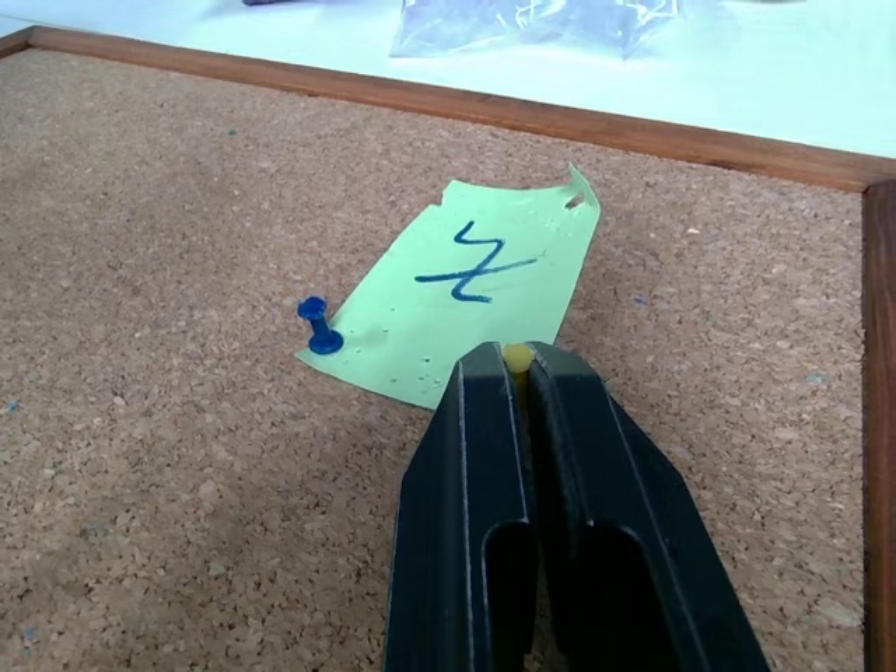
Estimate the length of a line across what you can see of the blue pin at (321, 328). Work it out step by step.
True size ≈ 1.3 cm
Endpoints: (311, 297), (329, 353)
Size in pixels = √((329 − 311)² + (353 − 297)²) = 59 px
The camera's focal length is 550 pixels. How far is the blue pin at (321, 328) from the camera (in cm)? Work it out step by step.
Depth = focal length × true size / size in pixels = 550 × 1.3 / 59 = 12.1 cm
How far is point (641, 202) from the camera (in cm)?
15.0
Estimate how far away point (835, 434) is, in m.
0.100
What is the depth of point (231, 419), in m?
0.108
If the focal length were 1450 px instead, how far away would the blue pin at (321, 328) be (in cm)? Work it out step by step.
Depth = focal length × true size / size in pixels = 1450 × 1.3 / 59 = 31.9 cm
